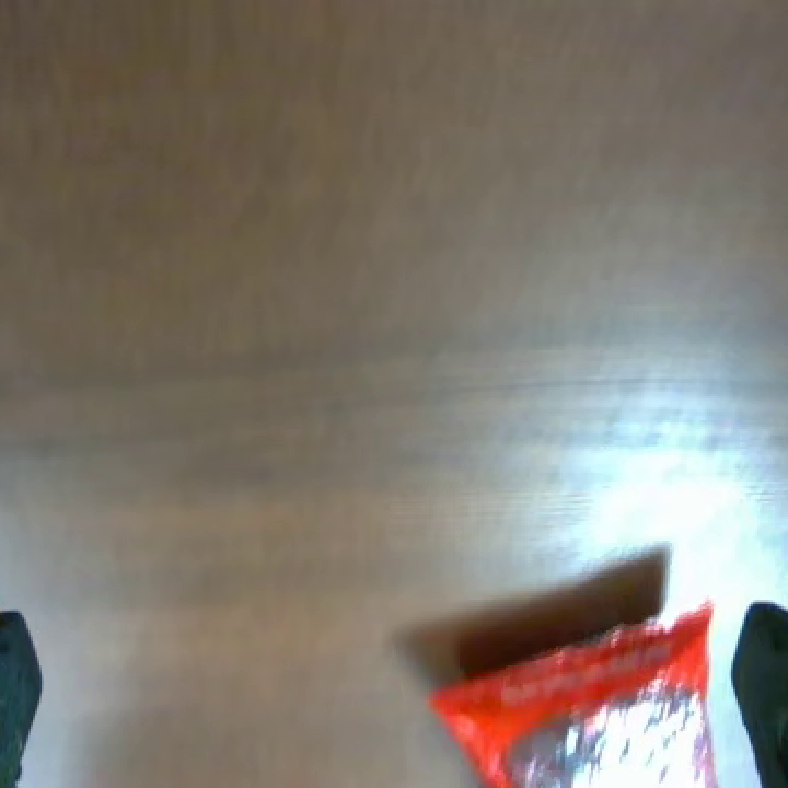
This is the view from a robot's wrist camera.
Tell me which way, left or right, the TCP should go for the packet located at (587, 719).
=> right
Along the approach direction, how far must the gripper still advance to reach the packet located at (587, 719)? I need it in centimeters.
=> 11.4
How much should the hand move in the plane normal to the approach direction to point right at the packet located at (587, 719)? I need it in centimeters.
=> 7.4 to the right; 15.3 down
